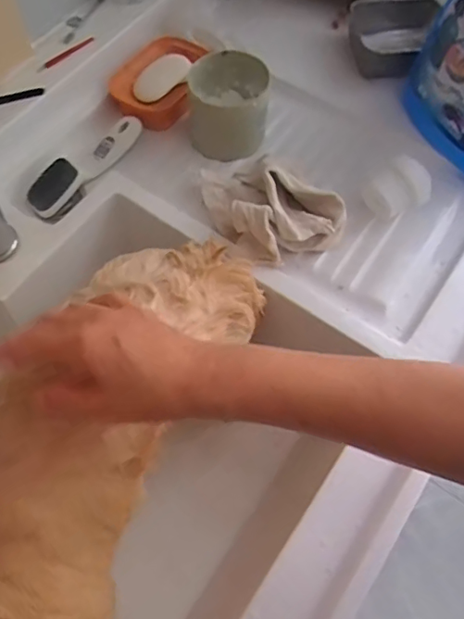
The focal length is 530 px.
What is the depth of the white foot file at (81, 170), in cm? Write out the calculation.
Endpoints: (32, 210), (135, 117)
True span ≈ 17.0 cm
Span in the image = √((135 - 32)² + (210 - 117)²) = 139 px
Depth = focal length × true span / span in the image = 530 × 17.0 / 139 = 64.8 cm
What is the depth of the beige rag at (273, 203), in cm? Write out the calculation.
Endpoints: (201, 170), (335, 244)
True span ≈ 16.6 cm
Span in the image = √((335 - 201)² + (244 - 170)²) = 153 px
Depth = focal length × true span / span in the image = 530 × 16.6 / 153 = 57.5 cm
